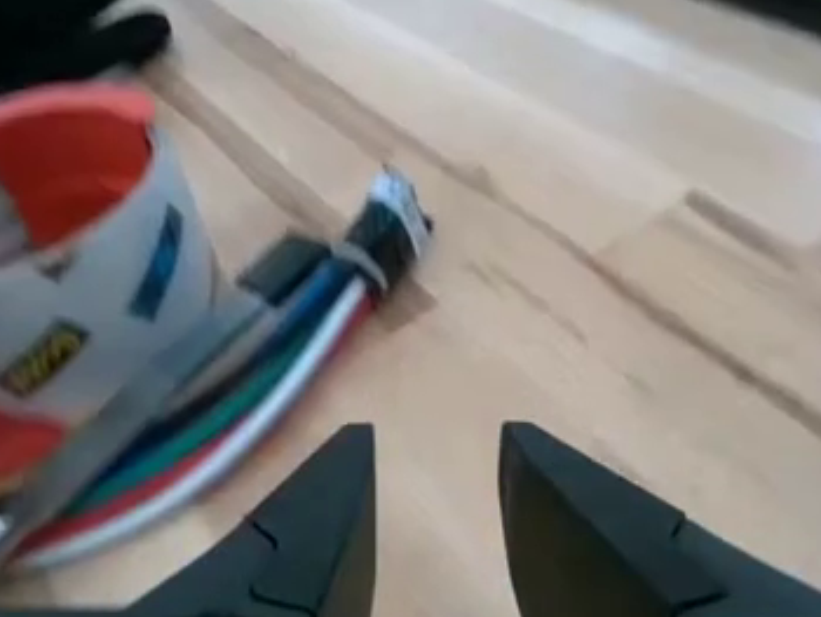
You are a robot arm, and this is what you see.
[request] Exercise: find the lateral displacement from the fingertips to the red tape dispenser. Use centimetres. Use signs: + is left.
[reply] 9.5
[request] How far must I push the gripper forward so the fingertips line up with the red tape dispenser in centimetres?
[reply] 7.4
